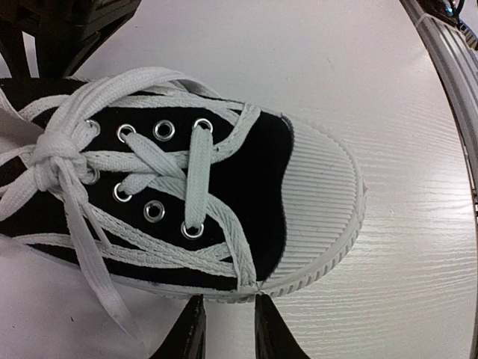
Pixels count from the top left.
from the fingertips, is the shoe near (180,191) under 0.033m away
no
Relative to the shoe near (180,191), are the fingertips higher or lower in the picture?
lower
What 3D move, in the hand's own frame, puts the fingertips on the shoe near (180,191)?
left 0.019m, up 0.043m, forward 0.019m
